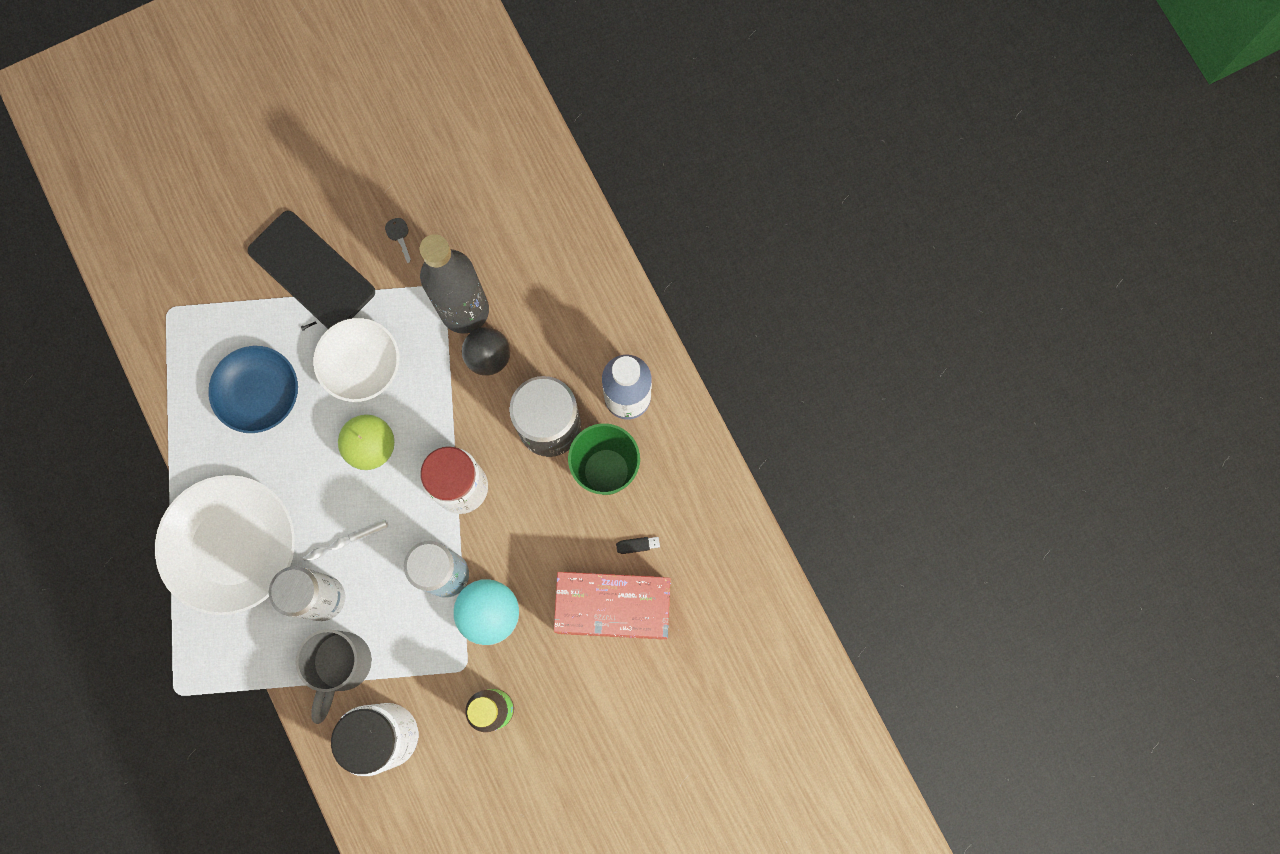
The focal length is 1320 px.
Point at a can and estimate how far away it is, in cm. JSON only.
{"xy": [545, 416], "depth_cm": 144.2}
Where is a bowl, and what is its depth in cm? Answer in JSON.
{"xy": [356, 360], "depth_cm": 156.2}
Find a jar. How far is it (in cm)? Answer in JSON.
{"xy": [374, 738], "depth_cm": 135.5}
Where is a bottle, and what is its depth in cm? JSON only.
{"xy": [489, 710], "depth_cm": 137.4}
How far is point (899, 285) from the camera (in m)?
2.287
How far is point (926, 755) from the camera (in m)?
2.141
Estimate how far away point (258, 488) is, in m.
1.515
